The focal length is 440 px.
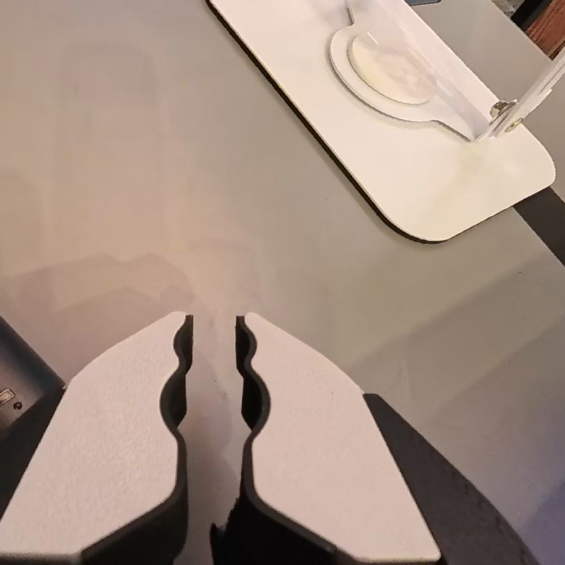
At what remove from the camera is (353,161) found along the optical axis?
0.863 feet

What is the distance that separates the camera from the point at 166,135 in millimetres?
225

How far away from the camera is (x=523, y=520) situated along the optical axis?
0.614 ft

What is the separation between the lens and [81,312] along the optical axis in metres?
0.158

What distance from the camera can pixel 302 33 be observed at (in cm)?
31.2

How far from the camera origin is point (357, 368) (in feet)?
0.640

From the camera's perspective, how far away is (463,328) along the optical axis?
0.765ft

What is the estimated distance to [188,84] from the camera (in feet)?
0.823

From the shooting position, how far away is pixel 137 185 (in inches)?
7.93
